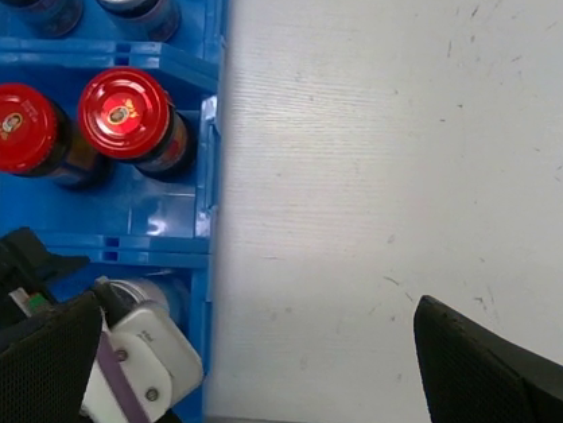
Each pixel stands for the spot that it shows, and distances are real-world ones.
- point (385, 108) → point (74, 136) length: 11 inches
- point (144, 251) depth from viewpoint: 16 inches
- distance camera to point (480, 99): 20 inches
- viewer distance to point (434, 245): 20 inches
